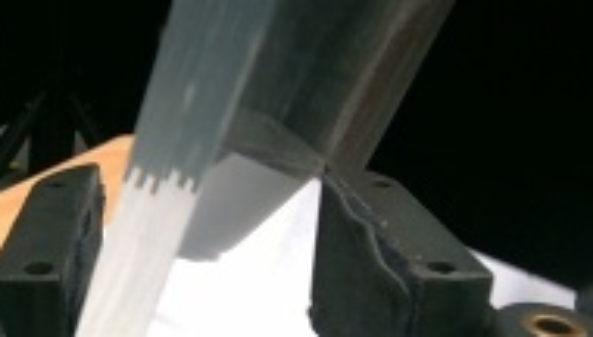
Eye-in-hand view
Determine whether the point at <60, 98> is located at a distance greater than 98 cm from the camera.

yes

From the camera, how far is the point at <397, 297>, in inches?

approx. 3.4 in

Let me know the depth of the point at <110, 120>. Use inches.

approx. 55.0 in

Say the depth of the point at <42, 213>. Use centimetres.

approx. 9.1 cm

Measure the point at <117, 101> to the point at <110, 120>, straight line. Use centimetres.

approx. 4.7 cm

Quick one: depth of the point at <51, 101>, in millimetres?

approx. 1392 mm

